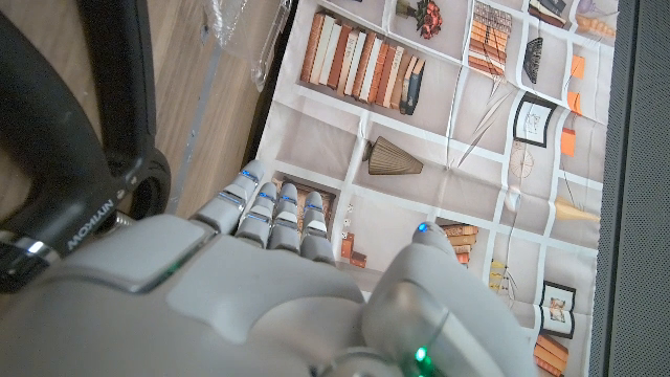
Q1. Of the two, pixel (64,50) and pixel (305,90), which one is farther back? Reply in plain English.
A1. Pixel (305,90) is the farther one.

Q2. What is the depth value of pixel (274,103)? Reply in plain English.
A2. 443 millimetres.

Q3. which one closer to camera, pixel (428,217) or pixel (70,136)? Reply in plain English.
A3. Pixel (70,136), I think.

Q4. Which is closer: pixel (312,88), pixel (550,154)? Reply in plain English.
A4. Pixel (312,88) is nearer the lens.

